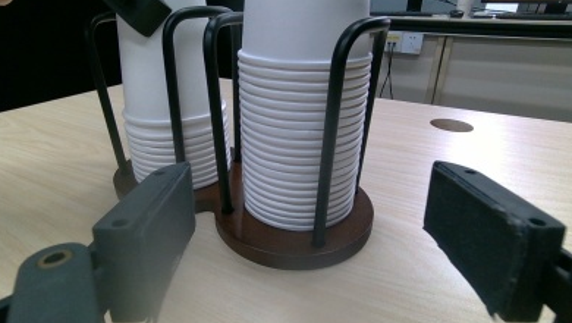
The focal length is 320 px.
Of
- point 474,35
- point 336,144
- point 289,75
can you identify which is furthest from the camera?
point 474,35

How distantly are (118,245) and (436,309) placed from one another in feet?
0.508

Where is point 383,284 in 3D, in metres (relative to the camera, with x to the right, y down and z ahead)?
(0.053, 0.066, 0.172)

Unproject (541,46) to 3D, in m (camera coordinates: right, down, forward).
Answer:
(1.044, -0.470, 1.299)

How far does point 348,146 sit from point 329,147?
0.028 m

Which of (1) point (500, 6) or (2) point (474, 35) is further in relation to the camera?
(1) point (500, 6)

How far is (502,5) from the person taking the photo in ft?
5.207

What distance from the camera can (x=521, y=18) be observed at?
1285 mm

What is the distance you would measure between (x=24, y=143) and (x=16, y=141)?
0.013m

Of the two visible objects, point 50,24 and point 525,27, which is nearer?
point 50,24

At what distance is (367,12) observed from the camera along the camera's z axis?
160mm

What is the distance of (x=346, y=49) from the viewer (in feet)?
0.436

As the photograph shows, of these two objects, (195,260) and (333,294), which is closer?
(333,294)

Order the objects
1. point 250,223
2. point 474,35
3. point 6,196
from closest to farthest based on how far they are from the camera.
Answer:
1. point 250,223
2. point 6,196
3. point 474,35

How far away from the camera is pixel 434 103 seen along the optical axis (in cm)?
155.2

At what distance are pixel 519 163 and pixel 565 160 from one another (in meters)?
0.049

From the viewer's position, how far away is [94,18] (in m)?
0.210

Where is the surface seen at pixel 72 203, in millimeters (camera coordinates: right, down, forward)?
(-159, 31, 234)

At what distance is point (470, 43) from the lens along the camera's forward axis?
4.590 feet

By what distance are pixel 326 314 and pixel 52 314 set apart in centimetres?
13.1

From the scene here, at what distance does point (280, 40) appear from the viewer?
0.148 meters

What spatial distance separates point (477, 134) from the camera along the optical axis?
0.373m

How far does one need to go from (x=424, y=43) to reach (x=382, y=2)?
2.054 ft
